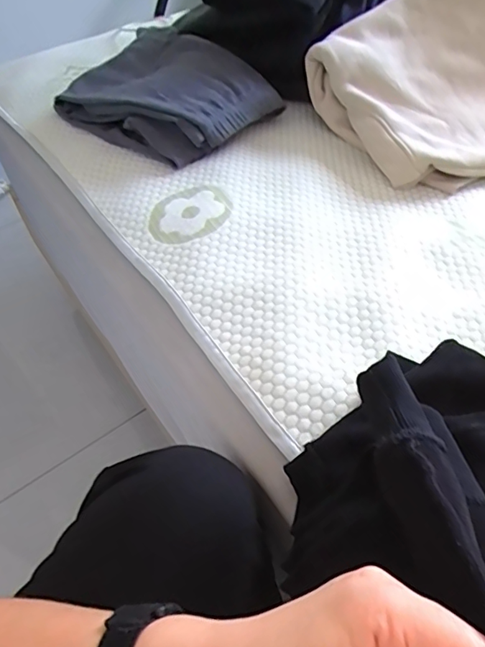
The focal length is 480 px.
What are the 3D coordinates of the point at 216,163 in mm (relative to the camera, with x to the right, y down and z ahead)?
(-34, -209, 629)

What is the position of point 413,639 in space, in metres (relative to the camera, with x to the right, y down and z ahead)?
(0.059, 0.109, 0.166)

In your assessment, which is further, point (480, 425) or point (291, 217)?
point (291, 217)

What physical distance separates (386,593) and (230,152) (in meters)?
0.58

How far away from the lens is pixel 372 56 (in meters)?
0.63

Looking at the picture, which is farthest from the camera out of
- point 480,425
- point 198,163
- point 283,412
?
point 198,163

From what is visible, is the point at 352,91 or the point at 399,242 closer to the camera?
the point at 399,242

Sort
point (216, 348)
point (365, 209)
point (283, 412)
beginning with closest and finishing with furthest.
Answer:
point (283, 412), point (216, 348), point (365, 209)

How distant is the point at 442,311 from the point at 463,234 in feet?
0.43

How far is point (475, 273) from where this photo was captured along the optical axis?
0.50m

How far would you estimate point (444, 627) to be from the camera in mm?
166

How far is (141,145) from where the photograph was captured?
0.65 m

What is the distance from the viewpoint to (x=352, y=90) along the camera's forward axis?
614 millimetres

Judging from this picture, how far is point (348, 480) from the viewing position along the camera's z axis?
343mm

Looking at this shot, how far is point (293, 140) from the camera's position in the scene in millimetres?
677

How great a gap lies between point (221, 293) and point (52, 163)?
375 mm

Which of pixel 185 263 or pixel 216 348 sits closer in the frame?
pixel 216 348

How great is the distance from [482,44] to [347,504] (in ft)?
2.15

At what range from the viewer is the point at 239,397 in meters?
0.41

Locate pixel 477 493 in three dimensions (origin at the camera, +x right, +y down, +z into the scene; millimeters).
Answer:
(138, 100, 284)

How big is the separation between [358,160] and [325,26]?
0.639 ft

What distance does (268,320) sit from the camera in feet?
1.52

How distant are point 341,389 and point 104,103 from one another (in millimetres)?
547
